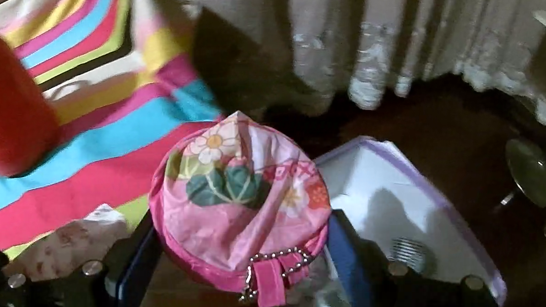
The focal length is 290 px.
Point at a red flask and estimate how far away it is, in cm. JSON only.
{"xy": [8, 121], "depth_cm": 24.9}
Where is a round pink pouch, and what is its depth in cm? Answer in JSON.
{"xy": [238, 202], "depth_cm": 9.4}
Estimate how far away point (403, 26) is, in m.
0.81
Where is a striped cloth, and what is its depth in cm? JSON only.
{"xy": [123, 113], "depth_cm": 35.3}
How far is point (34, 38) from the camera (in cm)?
52.4
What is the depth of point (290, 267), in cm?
9.1
